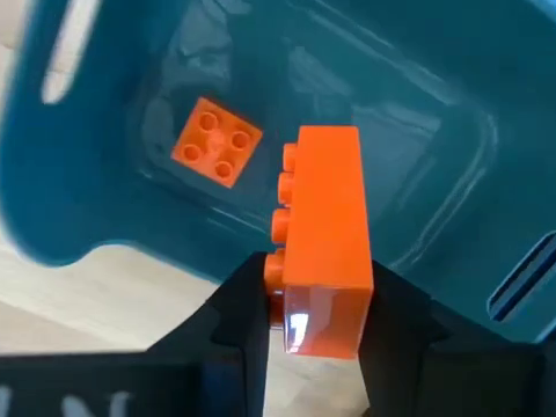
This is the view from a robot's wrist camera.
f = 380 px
What's the distance from my viewpoint to pixel (39, 181) in cm?
12.6
Pixel (519, 22) — depth in cm?
12.7
How far back from the lens is pixel (374, 22) in cm?
17.1
